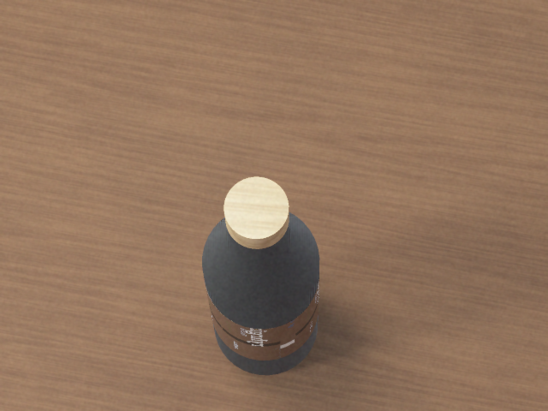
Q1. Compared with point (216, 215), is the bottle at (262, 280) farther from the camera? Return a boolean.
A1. False

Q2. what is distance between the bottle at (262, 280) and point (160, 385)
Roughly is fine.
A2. Approximately 182 millimeters

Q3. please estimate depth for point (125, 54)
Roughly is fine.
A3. Approximately 1139 millimeters

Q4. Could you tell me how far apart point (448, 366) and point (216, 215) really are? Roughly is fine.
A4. Approximately 162 millimeters

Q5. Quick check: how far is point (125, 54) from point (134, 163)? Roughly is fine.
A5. Approximately 70 millimeters

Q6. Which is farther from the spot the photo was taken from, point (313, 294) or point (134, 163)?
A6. Point (134, 163)

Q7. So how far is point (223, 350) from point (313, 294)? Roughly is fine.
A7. Approximately 119 millimeters

